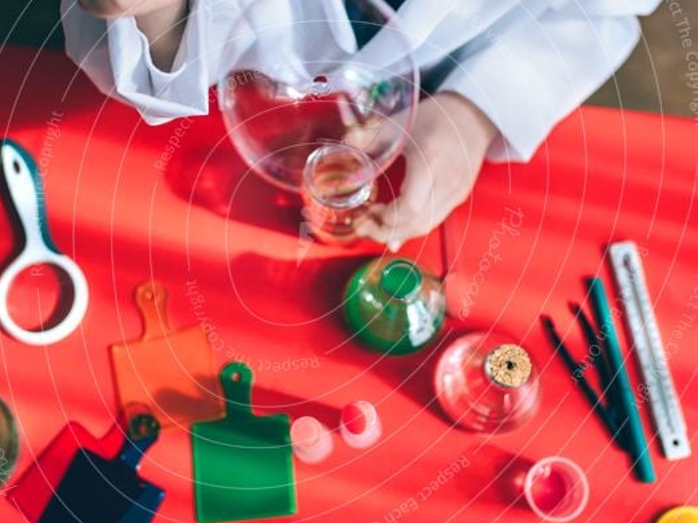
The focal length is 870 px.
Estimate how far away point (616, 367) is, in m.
0.614
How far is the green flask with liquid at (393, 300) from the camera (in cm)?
61.8
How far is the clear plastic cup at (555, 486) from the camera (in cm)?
60.2
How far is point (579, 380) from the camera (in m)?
0.618
